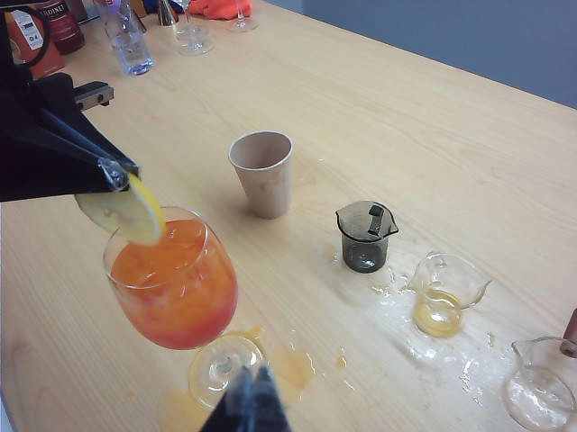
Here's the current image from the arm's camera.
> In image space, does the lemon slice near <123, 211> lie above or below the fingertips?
Above.
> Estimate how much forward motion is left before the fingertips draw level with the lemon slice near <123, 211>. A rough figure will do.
0.15 meters.
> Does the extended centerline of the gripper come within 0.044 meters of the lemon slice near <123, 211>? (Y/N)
N.
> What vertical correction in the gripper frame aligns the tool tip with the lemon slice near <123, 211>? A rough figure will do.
0.04 meters down.
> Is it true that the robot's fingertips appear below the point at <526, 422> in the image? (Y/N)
N.
